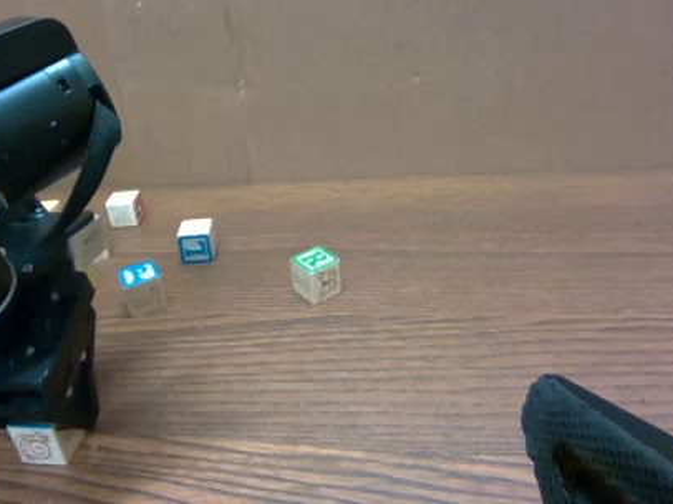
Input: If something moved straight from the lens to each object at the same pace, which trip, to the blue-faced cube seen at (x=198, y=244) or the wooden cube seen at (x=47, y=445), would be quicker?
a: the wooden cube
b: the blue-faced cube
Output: a: the wooden cube
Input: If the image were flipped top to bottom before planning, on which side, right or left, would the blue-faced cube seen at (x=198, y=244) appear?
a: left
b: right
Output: a: left
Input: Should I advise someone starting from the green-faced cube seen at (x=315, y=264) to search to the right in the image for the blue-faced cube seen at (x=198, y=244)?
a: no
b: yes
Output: a: no
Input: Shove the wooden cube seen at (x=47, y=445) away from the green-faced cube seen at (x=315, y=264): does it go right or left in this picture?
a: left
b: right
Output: a: left
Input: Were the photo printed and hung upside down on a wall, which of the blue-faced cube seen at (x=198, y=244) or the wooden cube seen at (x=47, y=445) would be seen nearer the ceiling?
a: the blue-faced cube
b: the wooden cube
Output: b: the wooden cube
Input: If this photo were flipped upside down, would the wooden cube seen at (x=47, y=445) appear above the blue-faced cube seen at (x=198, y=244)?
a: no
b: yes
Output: b: yes
